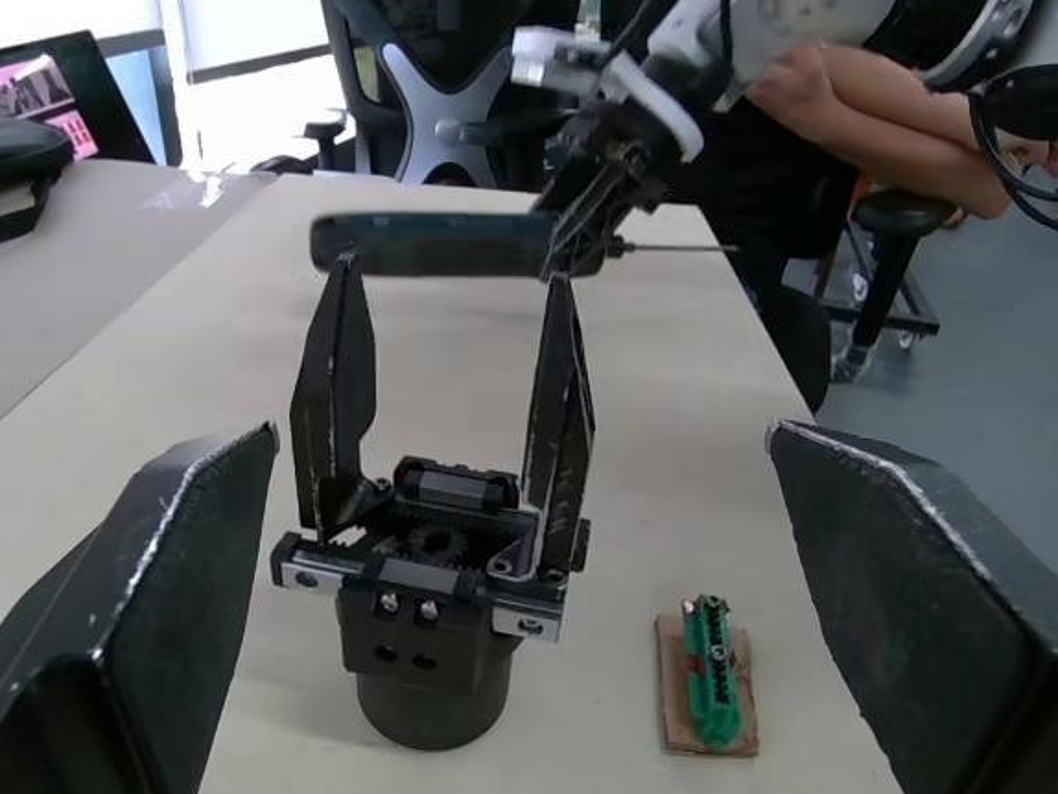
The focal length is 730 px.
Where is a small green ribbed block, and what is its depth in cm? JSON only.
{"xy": [712, 682], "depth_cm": 21.9}
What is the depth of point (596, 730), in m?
0.220
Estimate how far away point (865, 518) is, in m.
0.078
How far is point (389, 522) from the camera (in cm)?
20.5
